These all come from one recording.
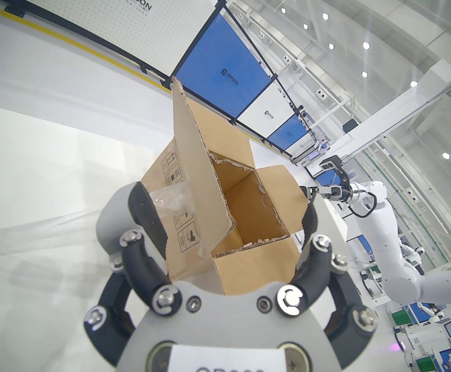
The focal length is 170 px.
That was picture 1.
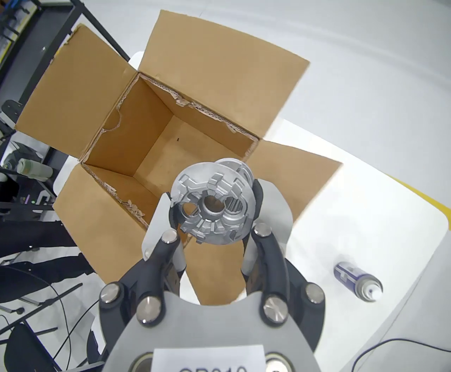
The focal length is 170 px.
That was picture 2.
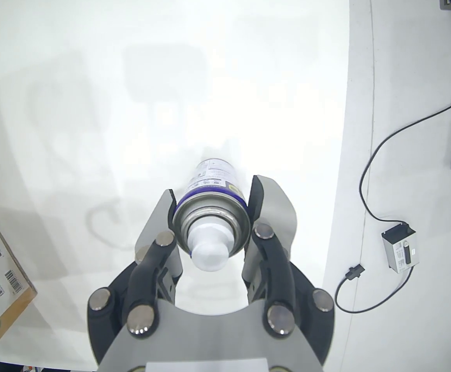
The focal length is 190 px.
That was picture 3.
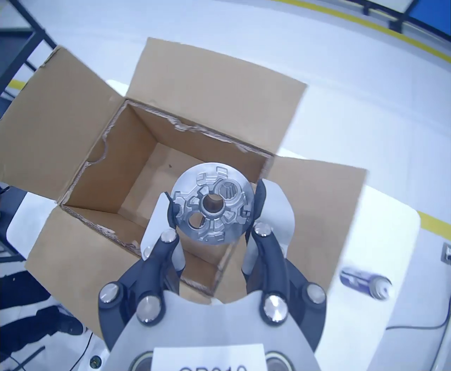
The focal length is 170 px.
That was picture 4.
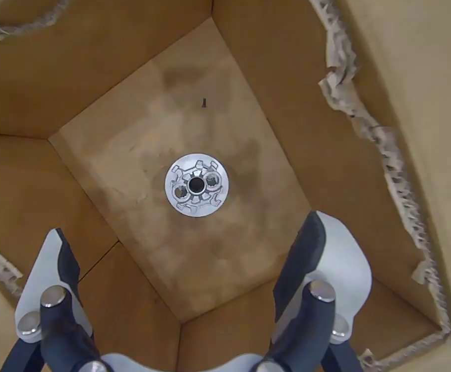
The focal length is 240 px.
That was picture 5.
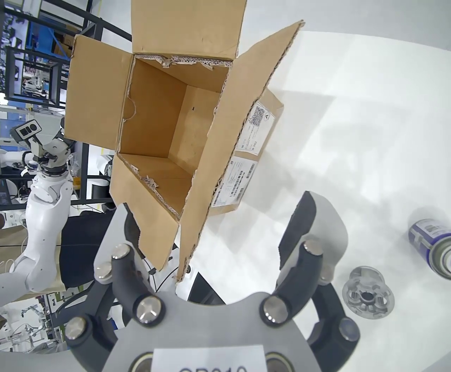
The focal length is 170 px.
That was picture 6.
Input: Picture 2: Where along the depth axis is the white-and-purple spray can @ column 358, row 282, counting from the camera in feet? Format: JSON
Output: {"estimate_ft": 0.9}
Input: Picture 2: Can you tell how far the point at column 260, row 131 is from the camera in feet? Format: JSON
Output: {"estimate_ft": 0.8}
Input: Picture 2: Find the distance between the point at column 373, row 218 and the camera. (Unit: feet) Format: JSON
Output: {"estimate_ft": 1.1}
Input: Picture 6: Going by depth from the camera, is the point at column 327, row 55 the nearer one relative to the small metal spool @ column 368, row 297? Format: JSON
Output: {"estimate": false}
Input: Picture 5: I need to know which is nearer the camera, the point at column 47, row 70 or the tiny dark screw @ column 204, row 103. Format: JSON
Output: {"estimate": "point at column 47, row 70"}
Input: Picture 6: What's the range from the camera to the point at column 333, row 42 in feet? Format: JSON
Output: {"estimate_ft": 0.8}
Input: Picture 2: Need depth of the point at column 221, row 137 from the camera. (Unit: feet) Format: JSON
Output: {"estimate_ft": 1.2}
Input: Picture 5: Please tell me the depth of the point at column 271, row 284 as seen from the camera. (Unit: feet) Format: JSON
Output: {"estimate_ft": 1.0}
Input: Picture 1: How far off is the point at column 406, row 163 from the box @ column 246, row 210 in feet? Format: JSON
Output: {"estimate_ft": 21.7}
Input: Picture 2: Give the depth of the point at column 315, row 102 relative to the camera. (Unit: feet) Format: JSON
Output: {"estimate_ft": 3.3}
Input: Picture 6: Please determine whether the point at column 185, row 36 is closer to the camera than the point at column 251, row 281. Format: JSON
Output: {"estimate": true}
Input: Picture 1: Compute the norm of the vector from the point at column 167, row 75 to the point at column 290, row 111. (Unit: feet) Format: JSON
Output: {"estimate_ft": 8.2}
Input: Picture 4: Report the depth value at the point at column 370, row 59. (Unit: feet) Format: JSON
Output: {"estimate_ft": 4.0}
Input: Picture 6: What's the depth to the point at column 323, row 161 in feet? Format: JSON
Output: {"estimate_ft": 0.9}
